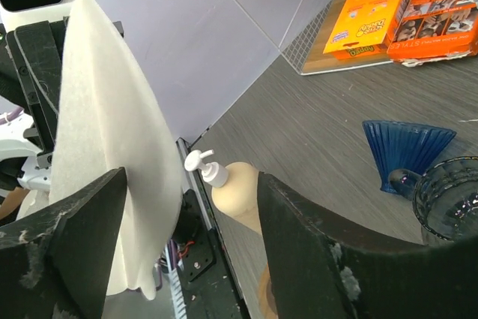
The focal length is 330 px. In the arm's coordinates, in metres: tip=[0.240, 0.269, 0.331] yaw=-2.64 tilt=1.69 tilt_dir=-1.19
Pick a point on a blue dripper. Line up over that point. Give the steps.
Blue dripper: at (406, 145)
Going straight down, the gripper lands: below the picture
Error right in the picture ≈ 0.078 m
Error up in the picture ≈ 0.164 m
Picture right, in the arm's axes = (cos(yaw), sin(yaw)) = (cos(-2.64), sin(-2.64)) = (-0.877, -0.481)
Picture up, in the arm's axes = (-sin(yaw), cos(yaw)) = (0.481, -0.877)
Move = error right × picture right + error up × picture up = 0.078 × (-0.877, -0.481) + 0.164 × (0.481, -0.877) = (0.010, -0.181) m
New position = tip + move = (0.240, 0.269) + (0.010, -0.181) = (0.250, 0.088) m
Length of the move = √(0.010² + (-0.181)²) = 0.181 m
Lined up before moving (within 0.02 m)? 0.181 ≥ 0.02, so no
